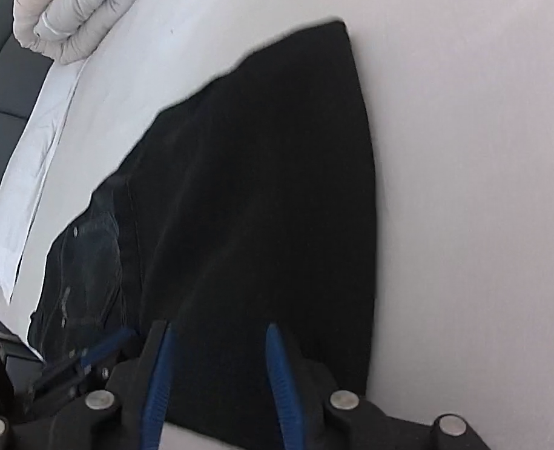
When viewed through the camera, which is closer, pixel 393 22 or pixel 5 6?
pixel 393 22

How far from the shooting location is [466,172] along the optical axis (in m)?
0.145

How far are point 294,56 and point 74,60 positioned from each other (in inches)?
52.75

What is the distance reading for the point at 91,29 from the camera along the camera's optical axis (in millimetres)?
1015

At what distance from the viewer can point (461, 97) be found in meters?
0.154

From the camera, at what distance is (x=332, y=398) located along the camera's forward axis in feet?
0.264

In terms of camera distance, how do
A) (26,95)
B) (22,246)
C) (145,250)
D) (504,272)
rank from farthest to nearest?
1. (26,95)
2. (22,246)
3. (145,250)
4. (504,272)

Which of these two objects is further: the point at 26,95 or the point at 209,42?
the point at 26,95

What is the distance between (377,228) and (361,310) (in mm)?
39

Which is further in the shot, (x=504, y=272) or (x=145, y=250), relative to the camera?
(x=145, y=250)

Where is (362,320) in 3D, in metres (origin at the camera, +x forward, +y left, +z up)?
(0.157, -0.038, -0.041)

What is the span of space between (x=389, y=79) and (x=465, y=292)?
12.0 centimetres

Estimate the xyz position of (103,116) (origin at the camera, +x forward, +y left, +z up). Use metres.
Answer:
(0.642, 0.328, 0.214)

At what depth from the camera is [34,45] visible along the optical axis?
42.49 inches

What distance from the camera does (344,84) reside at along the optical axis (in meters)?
0.192

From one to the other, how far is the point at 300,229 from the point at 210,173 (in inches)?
3.12

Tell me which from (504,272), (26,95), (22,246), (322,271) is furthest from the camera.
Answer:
(26,95)

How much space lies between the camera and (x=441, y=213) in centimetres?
14.9

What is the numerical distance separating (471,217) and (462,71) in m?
0.074

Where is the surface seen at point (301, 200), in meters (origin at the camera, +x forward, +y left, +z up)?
(0.187, -0.013, 0.012)

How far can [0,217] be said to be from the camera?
1062 mm

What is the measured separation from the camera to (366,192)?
173 millimetres
